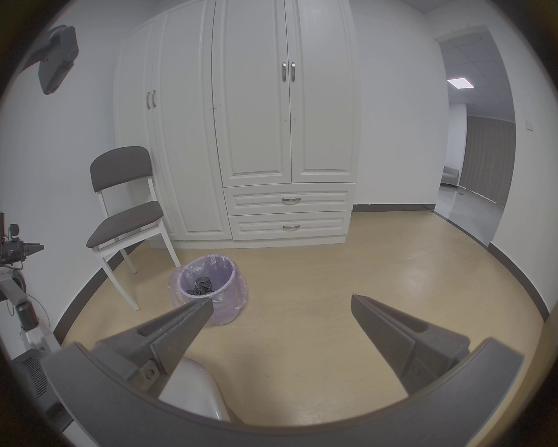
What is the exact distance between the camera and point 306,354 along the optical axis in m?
0.440

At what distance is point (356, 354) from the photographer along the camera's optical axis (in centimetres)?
41.1

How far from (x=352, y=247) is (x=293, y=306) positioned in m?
0.621

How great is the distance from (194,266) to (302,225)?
2.164 ft

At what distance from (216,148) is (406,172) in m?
1.843

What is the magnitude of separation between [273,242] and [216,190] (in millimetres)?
500

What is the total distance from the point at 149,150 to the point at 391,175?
6.874 feet

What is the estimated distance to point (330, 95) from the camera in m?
0.610

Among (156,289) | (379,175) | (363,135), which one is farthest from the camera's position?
(379,175)

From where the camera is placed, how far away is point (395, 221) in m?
1.314

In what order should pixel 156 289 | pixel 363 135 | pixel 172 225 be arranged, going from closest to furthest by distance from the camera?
1. pixel 156 289
2. pixel 172 225
3. pixel 363 135

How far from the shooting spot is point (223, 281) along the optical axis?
59.7 cm

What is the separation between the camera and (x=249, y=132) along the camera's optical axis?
0.702 meters

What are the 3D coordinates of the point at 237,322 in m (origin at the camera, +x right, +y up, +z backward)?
(-0.178, -0.423, -0.566)

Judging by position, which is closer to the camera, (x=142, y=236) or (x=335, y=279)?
(x=142, y=236)

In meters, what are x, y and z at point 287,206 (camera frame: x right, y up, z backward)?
(0.050, 0.104, -0.899)

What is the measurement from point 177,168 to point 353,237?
4.334ft

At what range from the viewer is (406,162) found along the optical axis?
125.2 centimetres

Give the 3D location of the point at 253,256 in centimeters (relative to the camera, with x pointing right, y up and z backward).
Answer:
(-16.6, -21.4, -96.8)

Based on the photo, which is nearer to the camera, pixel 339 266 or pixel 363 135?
pixel 339 266

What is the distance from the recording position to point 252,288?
73.8 cm

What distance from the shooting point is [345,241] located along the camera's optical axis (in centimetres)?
106.5

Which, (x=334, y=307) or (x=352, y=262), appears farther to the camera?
(x=352, y=262)
